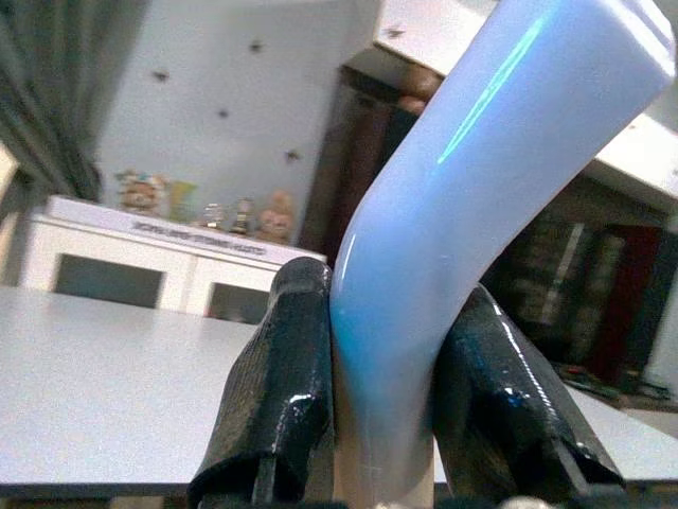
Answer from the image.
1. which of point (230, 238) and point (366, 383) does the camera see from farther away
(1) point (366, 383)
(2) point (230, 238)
(2) point (230, 238)
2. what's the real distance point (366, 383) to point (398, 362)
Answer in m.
0.006 meters
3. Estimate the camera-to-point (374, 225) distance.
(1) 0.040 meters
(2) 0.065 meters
(2) 0.065 meters
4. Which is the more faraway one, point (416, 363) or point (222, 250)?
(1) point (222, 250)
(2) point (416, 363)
(1) point (222, 250)
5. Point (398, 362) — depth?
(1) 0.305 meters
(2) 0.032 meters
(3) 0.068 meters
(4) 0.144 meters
(3) 0.068 meters
